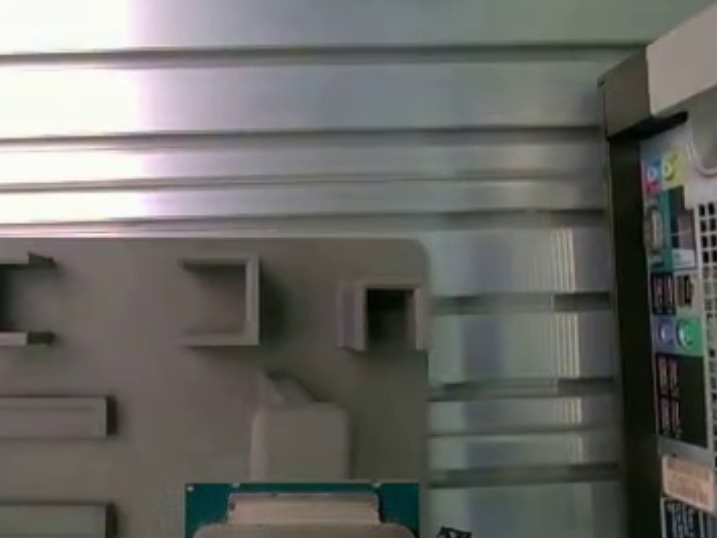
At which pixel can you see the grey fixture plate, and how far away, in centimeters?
(112, 356), 35.1 centimeters

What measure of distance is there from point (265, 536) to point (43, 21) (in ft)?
0.981

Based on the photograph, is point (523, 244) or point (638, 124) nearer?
point (638, 124)

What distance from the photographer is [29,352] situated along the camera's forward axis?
1.136ft

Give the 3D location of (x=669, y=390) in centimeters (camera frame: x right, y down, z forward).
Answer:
(13.2, 5.2, 36.5)

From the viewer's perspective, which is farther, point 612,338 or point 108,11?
point 612,338

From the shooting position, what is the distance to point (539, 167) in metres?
0.393

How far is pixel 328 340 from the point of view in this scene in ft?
1.205

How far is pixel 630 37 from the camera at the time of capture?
1.318 feet

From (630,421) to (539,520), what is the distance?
6.2 centimetres

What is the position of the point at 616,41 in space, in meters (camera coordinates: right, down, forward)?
(0.122, -0.109, 0.401)

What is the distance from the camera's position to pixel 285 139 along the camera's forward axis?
37.6 centimetres

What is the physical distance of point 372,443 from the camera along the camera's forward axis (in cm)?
36.9

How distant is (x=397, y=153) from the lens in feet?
1.257

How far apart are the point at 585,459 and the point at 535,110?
0.542ft

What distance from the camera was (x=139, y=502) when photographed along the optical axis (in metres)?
0.350

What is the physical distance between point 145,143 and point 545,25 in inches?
7.79
